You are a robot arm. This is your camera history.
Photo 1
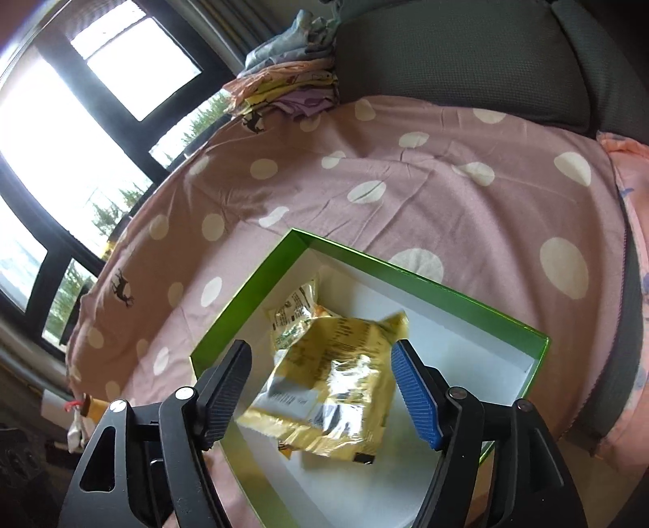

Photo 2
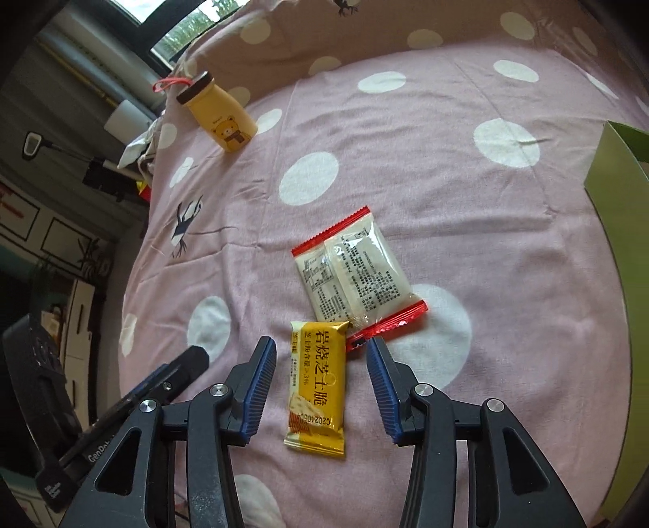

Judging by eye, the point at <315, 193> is 22.7 cm from the camera.
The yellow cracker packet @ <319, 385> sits 14.1 cm from the camera.
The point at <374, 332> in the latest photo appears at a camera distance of 15.0 cm.
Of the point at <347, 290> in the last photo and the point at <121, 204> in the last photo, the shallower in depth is the point at <347, 290> in the last photo.
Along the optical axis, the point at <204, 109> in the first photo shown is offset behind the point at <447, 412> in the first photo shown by 96.6 cm.
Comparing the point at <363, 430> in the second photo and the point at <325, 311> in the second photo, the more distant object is the point at <325, 311> in the second photo.
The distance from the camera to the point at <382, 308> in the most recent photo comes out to 15.1 cm.
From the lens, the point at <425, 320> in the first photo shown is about 20.8 cm away.
